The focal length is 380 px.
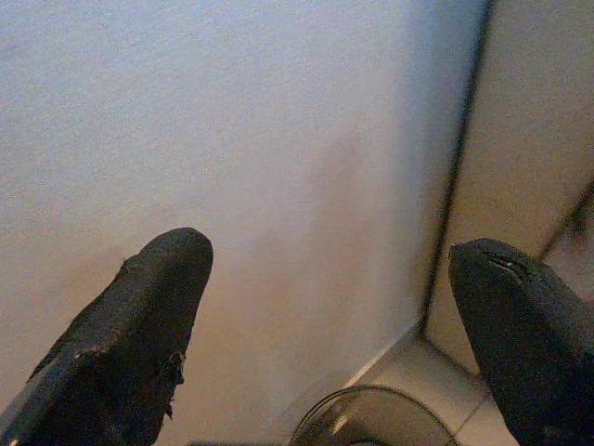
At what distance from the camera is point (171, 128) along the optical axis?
24.3cm

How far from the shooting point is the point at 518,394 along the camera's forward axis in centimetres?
7.3

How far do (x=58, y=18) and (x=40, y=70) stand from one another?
26mm

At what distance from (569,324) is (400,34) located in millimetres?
329

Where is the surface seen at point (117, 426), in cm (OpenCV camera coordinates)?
(-3.0, 3.3, 6.2)

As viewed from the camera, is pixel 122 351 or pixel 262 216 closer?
pixel 122 351

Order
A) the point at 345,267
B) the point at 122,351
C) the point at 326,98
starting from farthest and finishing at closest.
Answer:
the point at 345,267
the point at 326,98
the point at 122,351

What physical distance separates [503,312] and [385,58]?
31.0 cm

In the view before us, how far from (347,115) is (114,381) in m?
0.316

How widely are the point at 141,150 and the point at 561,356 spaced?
0.237 m

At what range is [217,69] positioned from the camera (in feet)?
0.797

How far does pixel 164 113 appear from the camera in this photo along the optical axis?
0.236 meters

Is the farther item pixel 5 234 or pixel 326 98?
pixel 326 98

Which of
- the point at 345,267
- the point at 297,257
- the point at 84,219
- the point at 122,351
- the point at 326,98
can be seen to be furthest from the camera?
the point at 345,267

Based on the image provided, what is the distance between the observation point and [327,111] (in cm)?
32.5

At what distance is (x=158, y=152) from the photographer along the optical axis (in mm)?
246

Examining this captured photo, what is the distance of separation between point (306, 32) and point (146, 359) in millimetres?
262

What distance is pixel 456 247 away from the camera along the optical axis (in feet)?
0.334

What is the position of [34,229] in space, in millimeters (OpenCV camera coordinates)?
(-156, 3, 221)

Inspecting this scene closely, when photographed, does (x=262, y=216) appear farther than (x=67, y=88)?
Yes

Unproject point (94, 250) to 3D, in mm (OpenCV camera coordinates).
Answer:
(-138, 18, 251)

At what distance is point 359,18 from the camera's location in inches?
11.67

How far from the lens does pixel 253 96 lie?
271 mm
